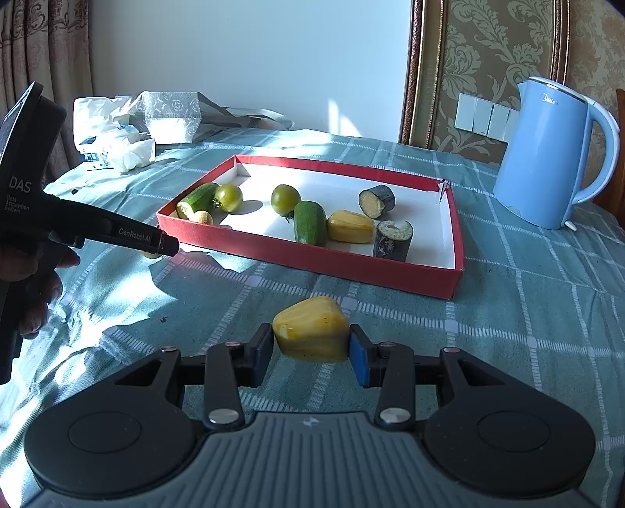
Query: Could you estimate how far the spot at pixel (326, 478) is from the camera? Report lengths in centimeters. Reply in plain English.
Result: Looking through the camera, the spot at pixel (326, 478) is about 4.0 cm away.
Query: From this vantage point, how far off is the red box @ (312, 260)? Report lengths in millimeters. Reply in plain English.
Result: In camera coordinates, the red box @ (312, 260) has a depth of 258 mm.
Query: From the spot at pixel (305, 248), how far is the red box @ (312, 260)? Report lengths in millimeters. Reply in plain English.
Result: The direct distance between the spot at pixel (305, 248) and the red box @ (312, 260) works out to 14 mm.
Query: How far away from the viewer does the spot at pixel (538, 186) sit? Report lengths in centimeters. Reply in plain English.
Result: Measured from the camera, the spot at pixel (538, 186) is 33.9 cm away.
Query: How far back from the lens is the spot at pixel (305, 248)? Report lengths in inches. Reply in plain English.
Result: In this image, the depth of the spot at pixel (305, 248) is roughly 9.9 in.
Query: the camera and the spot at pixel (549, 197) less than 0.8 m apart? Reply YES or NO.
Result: YES.
